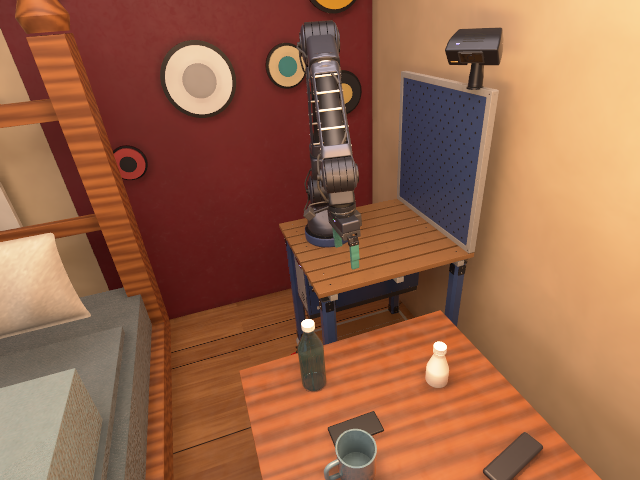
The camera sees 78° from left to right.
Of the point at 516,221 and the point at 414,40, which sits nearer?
the point at 516,221

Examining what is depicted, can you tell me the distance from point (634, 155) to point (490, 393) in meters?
0.711

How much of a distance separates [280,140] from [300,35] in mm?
1110

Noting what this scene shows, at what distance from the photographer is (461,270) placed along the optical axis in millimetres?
1525

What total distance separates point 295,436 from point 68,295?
92.4 centimetres

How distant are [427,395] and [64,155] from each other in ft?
6.421

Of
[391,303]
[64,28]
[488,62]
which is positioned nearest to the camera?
[488,62]

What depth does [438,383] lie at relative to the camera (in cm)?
107.1

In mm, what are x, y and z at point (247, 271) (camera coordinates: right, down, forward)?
(-472, 205, 2592)

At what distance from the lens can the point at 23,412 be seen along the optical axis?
1051 mm

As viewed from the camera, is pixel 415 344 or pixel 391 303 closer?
pixel 415 344

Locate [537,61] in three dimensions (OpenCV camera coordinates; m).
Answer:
(0.664, -0.545, 1.216)

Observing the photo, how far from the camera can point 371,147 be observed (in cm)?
247.2

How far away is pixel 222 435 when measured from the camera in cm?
183.5

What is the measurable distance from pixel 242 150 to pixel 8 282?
1284mm

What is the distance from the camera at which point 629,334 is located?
112.6 cm

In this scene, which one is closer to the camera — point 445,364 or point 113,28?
point 445,364

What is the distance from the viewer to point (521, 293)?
1503mm

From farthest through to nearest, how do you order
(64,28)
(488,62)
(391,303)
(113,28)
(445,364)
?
(391,303)
(113,28)
(64,28)
(488,62)
(445,364)

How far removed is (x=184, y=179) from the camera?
2.189 meters

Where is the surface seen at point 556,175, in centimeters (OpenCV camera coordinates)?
(73.7, -20.1, 124.1)

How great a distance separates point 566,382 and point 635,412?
0.770 feet

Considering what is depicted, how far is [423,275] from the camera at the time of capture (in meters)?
2.208
